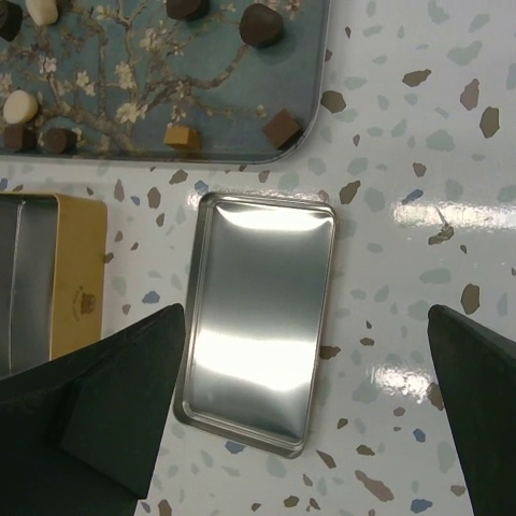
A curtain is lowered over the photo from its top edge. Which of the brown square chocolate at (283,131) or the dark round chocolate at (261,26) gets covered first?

The dark round chocolate.

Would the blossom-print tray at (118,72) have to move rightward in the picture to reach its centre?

Yes.

